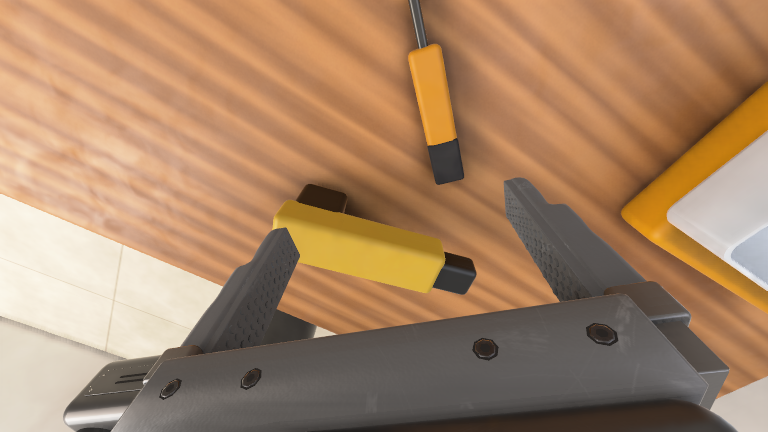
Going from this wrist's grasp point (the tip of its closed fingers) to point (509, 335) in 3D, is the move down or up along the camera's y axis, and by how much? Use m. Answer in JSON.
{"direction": "down", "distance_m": 0.021}

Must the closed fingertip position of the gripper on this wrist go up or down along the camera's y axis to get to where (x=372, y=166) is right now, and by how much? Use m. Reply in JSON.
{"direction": "up", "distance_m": 0.051}

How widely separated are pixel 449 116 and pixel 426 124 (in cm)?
2.0

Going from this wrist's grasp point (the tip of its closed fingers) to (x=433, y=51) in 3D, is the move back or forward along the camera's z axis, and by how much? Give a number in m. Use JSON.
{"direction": "forward", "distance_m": 0.071}

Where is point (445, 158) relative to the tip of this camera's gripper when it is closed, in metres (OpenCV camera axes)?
(0.050, -0.054, 0.112)

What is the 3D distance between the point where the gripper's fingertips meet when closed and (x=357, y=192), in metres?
0.16

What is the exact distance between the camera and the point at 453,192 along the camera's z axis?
0.995ft

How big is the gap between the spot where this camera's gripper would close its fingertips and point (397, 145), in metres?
0.14

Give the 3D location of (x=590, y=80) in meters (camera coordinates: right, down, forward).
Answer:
(0.170, -0.111, 0.246)

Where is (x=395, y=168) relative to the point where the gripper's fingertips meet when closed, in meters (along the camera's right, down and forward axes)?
(0.007, -0.049, 0.139)

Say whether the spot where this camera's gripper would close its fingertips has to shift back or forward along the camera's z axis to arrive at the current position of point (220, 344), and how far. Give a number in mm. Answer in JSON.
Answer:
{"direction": "back", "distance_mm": 56}

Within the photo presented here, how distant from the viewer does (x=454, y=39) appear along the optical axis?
23.6 centimetres

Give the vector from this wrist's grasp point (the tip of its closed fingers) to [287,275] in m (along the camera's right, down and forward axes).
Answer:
(-0.052, 0.027, -0.006)

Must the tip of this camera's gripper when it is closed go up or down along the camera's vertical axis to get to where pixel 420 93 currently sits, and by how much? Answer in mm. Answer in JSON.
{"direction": "up", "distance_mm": 101}

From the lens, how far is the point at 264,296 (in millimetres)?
126

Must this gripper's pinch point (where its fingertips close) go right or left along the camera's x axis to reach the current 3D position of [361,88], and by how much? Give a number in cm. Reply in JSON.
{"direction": "left", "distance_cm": 2.4}

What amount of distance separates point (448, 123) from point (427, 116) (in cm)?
1.9

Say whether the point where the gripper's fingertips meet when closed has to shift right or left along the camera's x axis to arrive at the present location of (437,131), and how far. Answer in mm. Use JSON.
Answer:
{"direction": "right", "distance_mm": 41}

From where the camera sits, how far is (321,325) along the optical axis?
0.41 metres

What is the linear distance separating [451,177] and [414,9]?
0.13m
